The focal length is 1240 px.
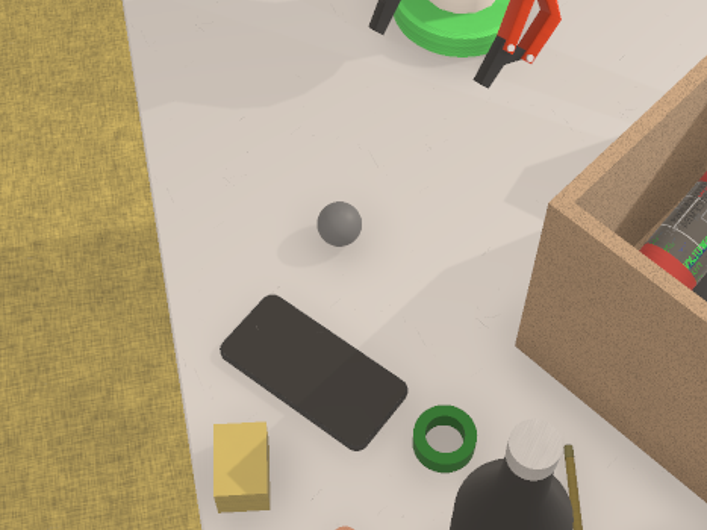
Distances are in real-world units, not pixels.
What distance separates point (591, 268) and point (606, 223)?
0.10 m

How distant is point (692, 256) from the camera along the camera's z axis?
1.01 metres

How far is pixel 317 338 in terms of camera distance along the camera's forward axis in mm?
1049

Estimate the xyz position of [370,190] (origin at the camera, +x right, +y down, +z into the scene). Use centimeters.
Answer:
(1.5, -6.9, 113.6)

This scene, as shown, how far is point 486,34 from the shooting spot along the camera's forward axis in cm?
118.9

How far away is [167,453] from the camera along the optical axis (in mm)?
1736

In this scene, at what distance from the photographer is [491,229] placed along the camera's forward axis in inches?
43.86

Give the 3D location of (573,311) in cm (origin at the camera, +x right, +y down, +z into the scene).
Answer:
(16.7, 3.5, 94.0)

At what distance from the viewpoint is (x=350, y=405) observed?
3.339 ft

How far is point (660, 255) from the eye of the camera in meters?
1.02

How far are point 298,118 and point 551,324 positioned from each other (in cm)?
34.3

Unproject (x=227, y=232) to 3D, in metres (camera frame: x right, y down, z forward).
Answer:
(-0.113, -0.029, 1.113)

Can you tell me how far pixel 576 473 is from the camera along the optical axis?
98.9 cm

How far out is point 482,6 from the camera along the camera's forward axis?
1198 millimetres
